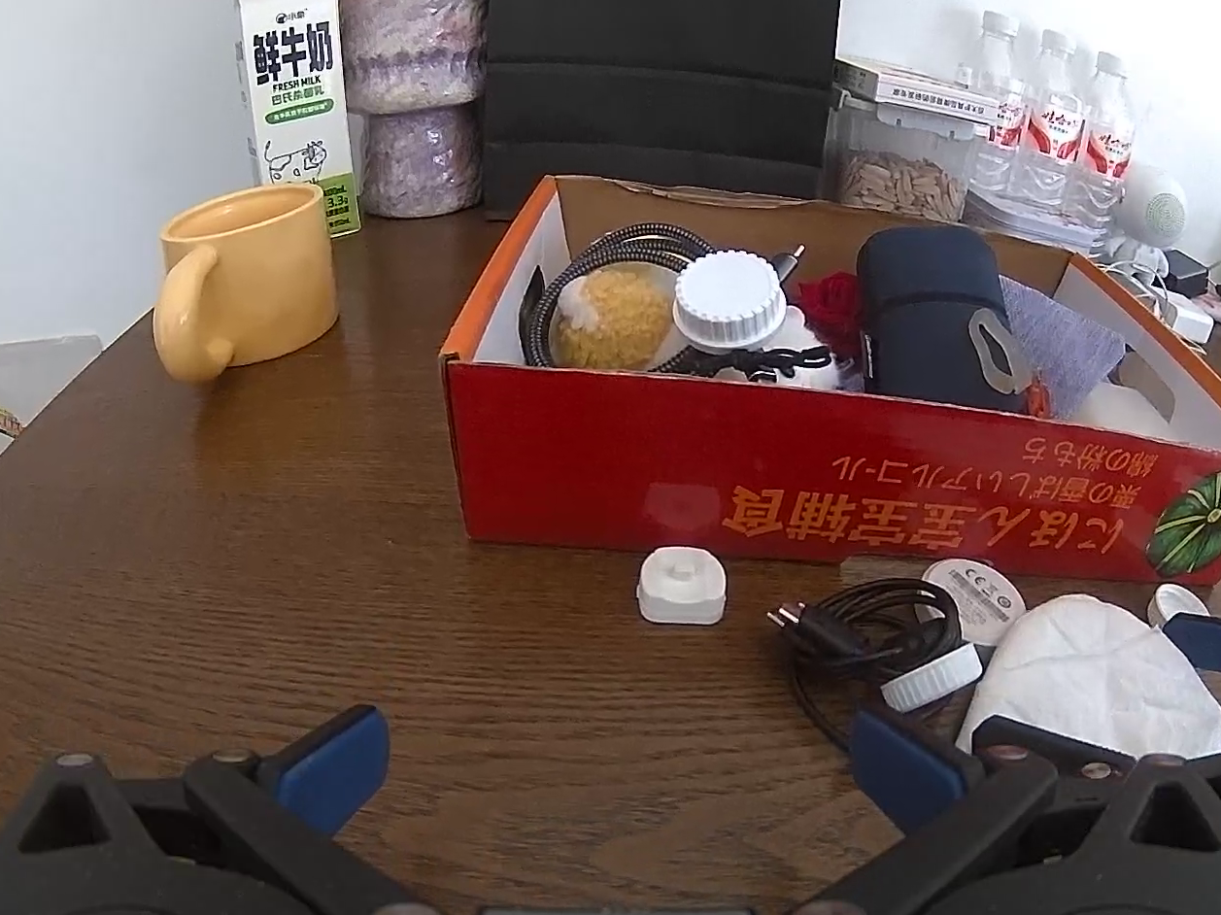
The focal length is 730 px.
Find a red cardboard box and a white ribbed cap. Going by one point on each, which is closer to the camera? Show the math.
Red cardboard box: at (611, 459), depth ≈ 21.8 cm
White ribbed cap: at (729, 302), depth ≈ 24.0 cm
Compare the depths: 21.8 < 24.0
Closer to the camera: red cardboard box
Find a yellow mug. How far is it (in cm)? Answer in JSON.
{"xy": [249, 257], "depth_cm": 30.6}
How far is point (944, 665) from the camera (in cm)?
18.2
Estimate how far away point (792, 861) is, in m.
0.166
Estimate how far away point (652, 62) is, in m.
0.445
